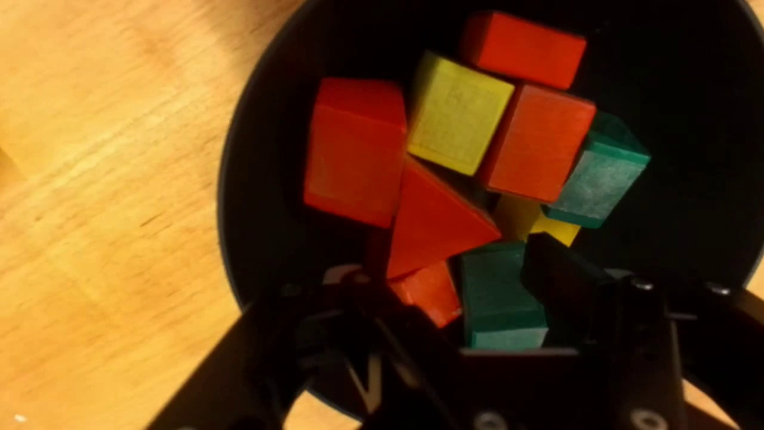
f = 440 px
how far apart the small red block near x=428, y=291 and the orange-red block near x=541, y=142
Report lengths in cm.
6.7 cm
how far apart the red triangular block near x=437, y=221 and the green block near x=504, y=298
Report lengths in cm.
4.2 cm
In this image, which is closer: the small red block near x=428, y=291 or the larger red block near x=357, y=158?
the larger red block
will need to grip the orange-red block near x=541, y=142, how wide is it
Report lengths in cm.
2.8 cm
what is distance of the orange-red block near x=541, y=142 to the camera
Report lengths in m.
0.143 m
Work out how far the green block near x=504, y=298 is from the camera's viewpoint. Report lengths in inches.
6.5 in
